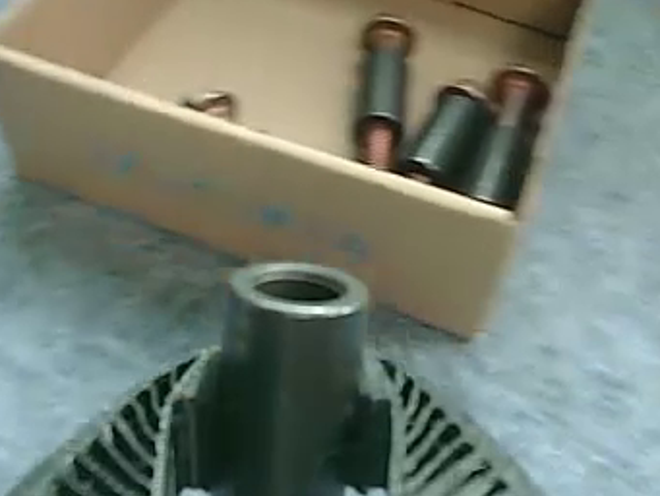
1. Find the distance between the black sleeve @ (279,409) and the camera.
Roughly 4.2in.
2. what depth is the cardboard box @ (258,200) at
Roughly 9.3in.
3. farther from camera: the spot at (331,274) or the spot at (227,105)?
The spot at (227,105).
4. I'd like the distance from the camera to the spot at (446,276).
Roughly 9.0in.
